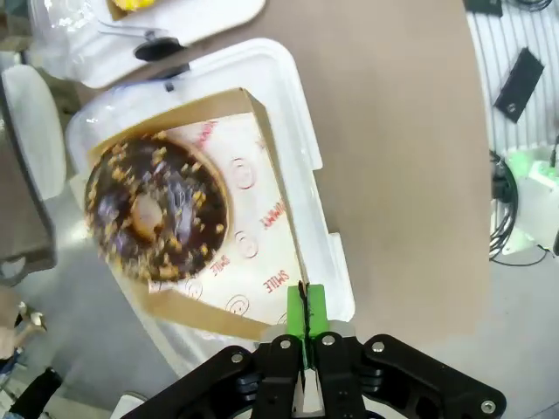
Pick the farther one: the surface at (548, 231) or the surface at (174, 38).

The surface at (548, 231)

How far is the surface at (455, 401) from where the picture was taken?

67 millimetres

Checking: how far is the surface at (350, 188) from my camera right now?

440 millimetres

